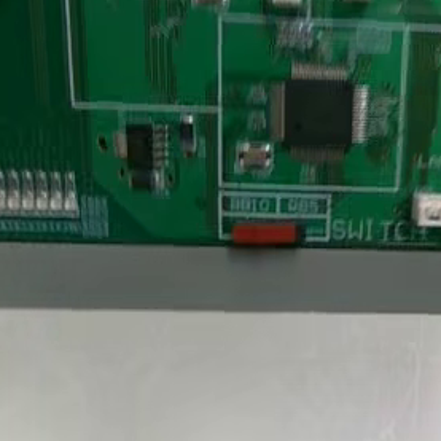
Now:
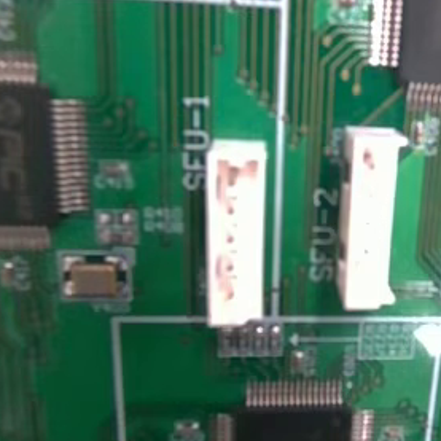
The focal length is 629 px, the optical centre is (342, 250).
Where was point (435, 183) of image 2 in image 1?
out of view
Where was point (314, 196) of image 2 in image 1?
out of view
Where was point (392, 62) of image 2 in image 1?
out of view
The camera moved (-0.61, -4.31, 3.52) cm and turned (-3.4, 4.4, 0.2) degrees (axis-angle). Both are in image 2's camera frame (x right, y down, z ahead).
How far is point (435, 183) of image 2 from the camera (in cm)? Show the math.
Match in image 1: out of view, so can't triangulate
Estimated depth ≈ 4.9 cm
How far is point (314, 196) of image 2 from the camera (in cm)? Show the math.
Match in image 1: out of view, so can't triangulate
Estimated depth ≈ 4.8 cm
